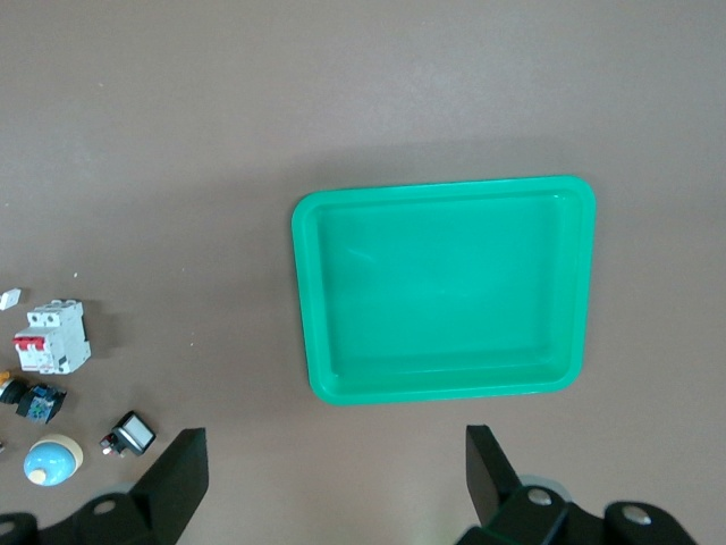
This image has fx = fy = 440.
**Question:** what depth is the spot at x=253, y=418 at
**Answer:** 57.8 centimetres

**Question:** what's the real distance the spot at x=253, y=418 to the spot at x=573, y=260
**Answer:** 44.4 centimetres

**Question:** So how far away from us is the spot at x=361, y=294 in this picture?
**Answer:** 52.9 centimetres

